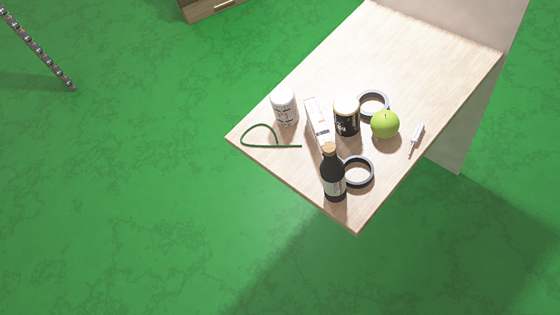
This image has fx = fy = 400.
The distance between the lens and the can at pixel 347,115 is 107 centimetres.
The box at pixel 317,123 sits 110 centimetres from the camera.
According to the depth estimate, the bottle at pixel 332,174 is 94 centimetres from the camera.
